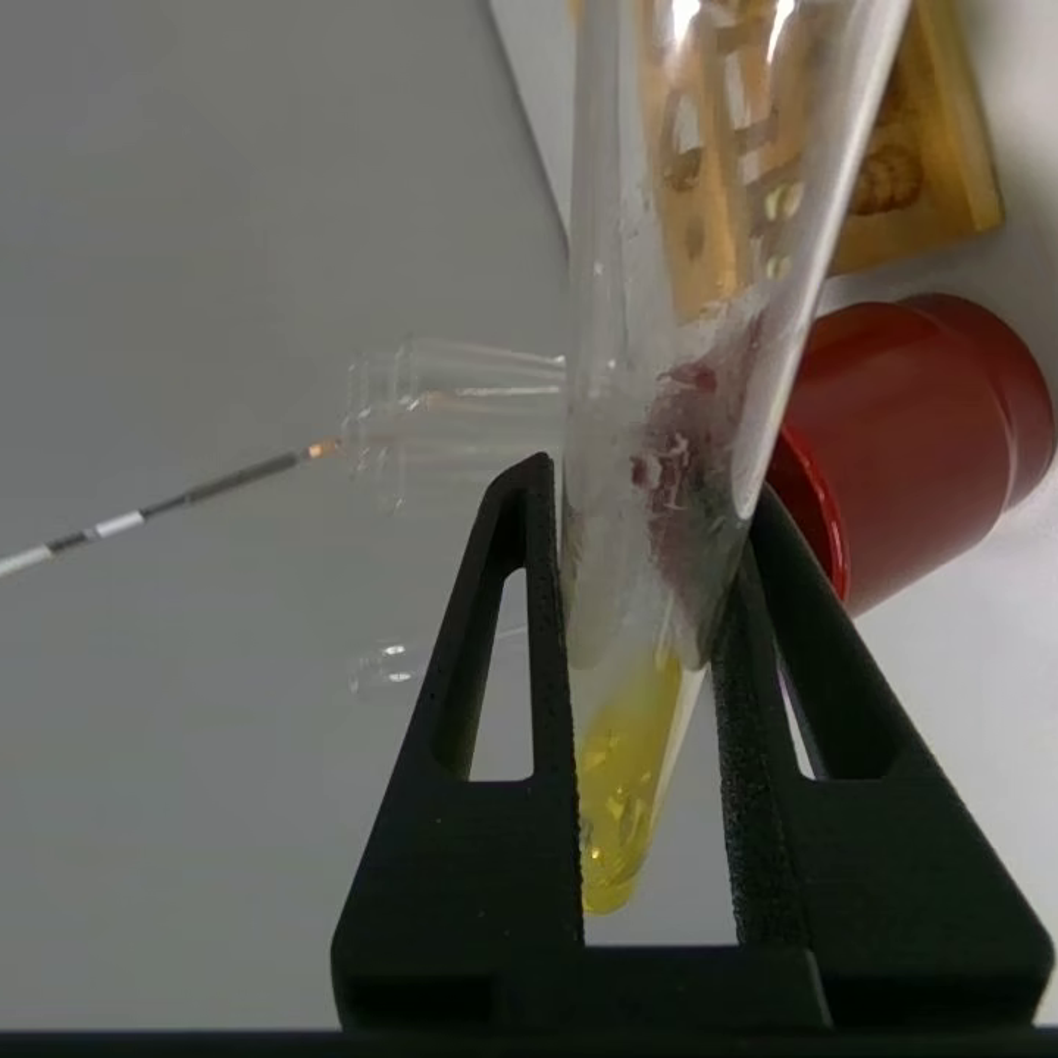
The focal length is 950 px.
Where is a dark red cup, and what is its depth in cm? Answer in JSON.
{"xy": [914, 450], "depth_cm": 23.1}
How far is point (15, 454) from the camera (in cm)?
35.0
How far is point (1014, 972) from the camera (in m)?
0.07
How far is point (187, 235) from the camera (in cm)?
37.1
